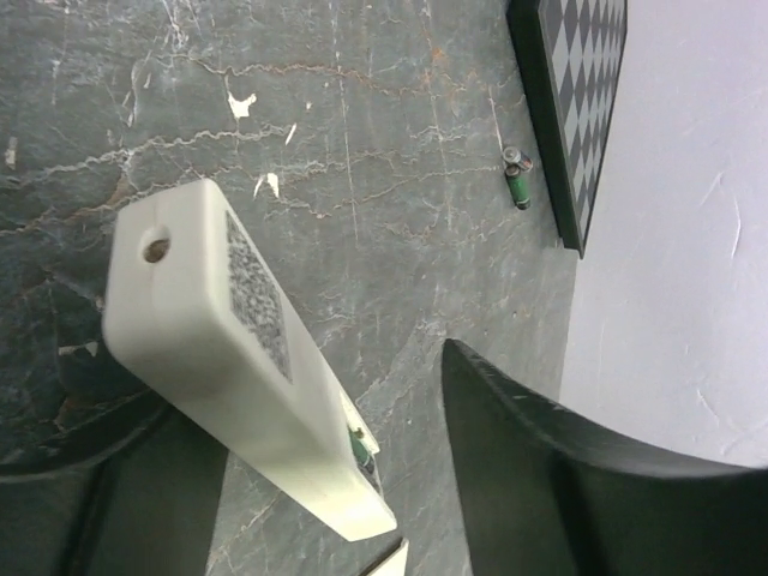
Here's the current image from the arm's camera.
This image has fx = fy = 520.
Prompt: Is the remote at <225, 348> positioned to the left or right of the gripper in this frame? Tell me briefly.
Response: Easy: left.

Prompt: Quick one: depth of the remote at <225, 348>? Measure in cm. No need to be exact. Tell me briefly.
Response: Depth: 8 centimetres.

